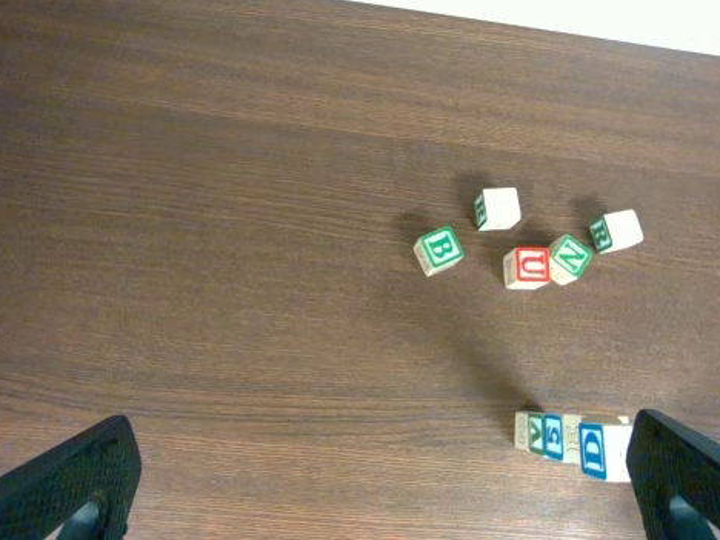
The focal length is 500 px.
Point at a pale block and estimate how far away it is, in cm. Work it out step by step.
Position in the image: (497, 202)
Opposite edges: (474, 209), (519, 209)
Size in the image = 519 - 474 = 45 px
True size ≈ 3.9 cm
Distance = focal length · true size / size in the image = 500 · 3.9 / 45 = 43.3 cm
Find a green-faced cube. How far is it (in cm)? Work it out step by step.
Position in the image: (439, 253)
Opposite edges: (418, 260), (458, 240)
Size in the image = √((458 - 418)² + (260 - 240)²) = 45 px
True size ≈ 3.8 cm
Distance = focal length · true size / size in the image = 500 · 3.8 / 45 = 42.2 cm
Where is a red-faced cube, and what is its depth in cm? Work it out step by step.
Position in the image: (528, 260)
Opposite edges: (503, 267), (550, 267)
Size in the image = 550 - 503 = 47 px
True size ≈ 3.9 cm
Distance = focal length · true size / size in the image = 500 · 3.9 / 47 = 41.5 cm
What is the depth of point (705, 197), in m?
0.499
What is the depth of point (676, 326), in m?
0.461
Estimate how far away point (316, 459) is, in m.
0.399
